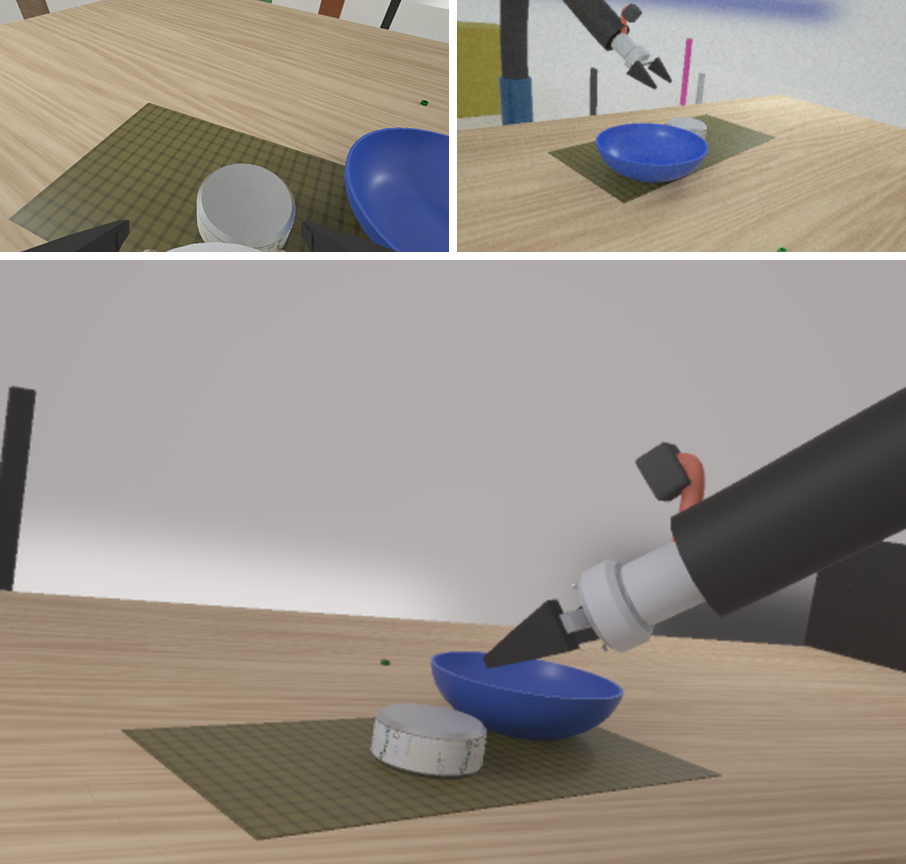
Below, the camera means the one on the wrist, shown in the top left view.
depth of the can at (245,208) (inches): 9
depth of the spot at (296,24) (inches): 27
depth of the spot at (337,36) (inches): 25
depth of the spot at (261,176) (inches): 10
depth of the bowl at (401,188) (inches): 11
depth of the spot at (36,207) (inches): 10
